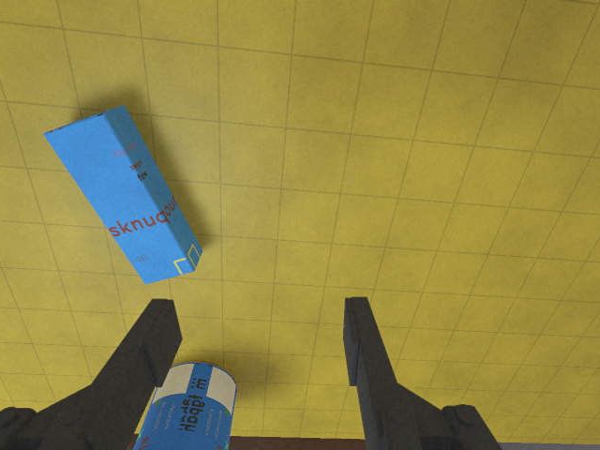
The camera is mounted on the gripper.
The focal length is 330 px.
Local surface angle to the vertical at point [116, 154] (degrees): 90
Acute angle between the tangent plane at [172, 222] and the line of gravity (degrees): 1
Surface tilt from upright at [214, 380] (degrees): 0
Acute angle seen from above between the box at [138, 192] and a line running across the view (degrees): 73
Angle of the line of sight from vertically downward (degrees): 29
